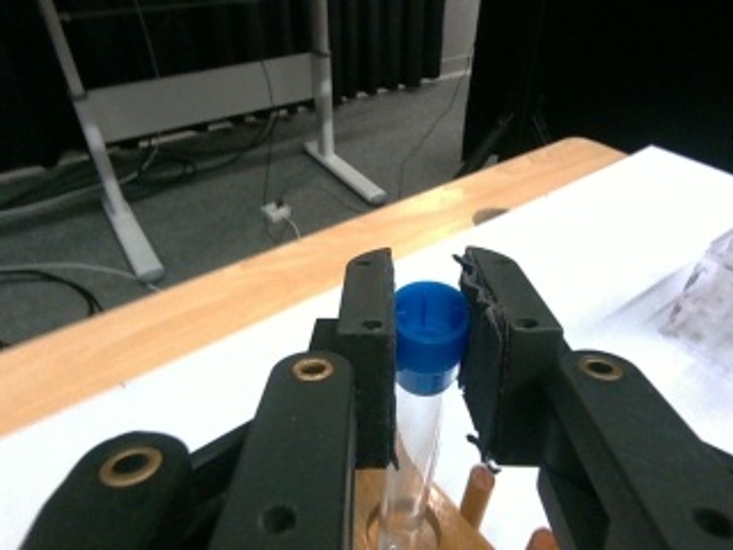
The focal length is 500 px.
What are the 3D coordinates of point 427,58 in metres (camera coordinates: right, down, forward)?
(0.313, -1.109, 2.538)

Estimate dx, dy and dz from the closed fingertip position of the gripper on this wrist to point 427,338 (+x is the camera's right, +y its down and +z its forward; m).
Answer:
(-0.002, 0.004, -0.023)

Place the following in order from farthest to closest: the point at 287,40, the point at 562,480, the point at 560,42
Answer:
the point at 287,40, the point at 560,42, the point at 562,480

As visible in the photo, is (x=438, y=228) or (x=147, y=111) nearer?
(x=438, y=228)

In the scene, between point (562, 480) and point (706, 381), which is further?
point (706, 381)

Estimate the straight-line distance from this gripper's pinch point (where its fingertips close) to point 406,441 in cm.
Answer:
2.9

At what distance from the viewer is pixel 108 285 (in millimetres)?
1347

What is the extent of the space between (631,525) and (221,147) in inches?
82.45

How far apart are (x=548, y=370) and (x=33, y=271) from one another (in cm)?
160.9

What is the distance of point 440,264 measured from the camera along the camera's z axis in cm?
39.8

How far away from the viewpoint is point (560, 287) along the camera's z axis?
1.232 feet

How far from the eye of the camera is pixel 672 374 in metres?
0.31

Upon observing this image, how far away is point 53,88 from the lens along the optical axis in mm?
1742

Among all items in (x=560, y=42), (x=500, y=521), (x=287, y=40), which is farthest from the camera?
(x=287, y=40)

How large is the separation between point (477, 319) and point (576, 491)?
3.1cm

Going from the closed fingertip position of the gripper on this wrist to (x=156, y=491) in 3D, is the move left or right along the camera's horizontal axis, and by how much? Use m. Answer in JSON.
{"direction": "left", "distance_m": 0.035}

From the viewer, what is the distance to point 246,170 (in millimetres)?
1868

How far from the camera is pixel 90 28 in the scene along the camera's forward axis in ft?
5.24

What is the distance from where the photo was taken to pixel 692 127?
1018mm

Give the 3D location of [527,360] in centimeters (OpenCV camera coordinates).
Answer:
(2.5, 1.3, 7.6)

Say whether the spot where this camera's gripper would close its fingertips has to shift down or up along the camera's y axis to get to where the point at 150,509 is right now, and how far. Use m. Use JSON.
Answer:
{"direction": "down", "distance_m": 0.016}

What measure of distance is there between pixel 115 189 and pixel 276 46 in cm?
92.7

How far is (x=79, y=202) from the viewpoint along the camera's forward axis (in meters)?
1.67

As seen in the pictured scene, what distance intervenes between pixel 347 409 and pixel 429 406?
0.04 m

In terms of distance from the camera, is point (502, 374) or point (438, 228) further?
point (438, 228)

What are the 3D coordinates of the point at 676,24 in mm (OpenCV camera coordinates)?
(639, -516, 998)

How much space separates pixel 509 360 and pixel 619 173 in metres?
0.53
